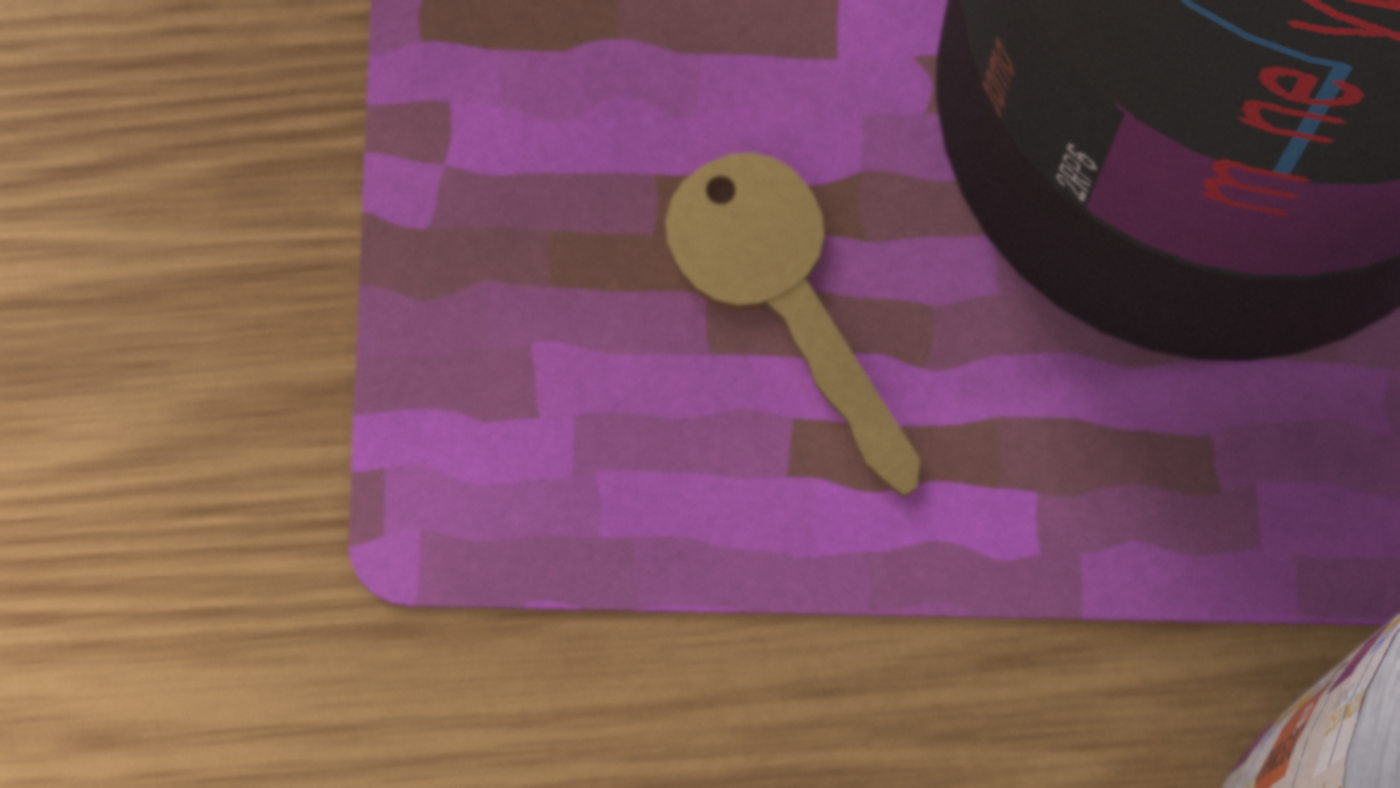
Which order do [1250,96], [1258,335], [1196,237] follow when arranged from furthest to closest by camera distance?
[1258,335] > [1196,237] > [1250,96]

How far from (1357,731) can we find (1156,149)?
7.7 cm

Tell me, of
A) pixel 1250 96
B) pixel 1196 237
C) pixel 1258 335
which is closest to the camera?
pixel 1250 96

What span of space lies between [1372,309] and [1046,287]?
0.137ft

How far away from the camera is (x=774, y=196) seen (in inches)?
18.13

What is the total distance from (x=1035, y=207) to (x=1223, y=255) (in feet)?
0.099

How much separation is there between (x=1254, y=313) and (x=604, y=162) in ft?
0.291

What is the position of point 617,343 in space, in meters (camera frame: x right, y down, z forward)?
(-0.011, -0.007, 0.459)

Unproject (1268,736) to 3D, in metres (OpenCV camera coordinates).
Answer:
(0.068, 0.041, 0.421)

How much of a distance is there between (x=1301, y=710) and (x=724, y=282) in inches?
4.01

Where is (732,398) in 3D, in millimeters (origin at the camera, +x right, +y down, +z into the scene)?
(4, 1, 457)

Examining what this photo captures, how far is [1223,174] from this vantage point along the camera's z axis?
0.386 meters

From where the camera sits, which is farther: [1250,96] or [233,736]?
[233,736]

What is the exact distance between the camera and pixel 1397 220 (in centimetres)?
39.9

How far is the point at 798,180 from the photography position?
1.513ft

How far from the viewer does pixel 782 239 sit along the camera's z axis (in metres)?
0.459

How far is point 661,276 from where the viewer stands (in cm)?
46.1

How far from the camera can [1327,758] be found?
1.160 ft

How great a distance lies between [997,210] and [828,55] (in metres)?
0.035

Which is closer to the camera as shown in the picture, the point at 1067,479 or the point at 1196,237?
the point at 1196,237

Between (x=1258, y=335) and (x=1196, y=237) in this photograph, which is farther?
(x=1258, y=335)

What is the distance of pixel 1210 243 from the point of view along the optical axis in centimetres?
41.0

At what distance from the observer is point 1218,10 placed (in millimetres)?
345
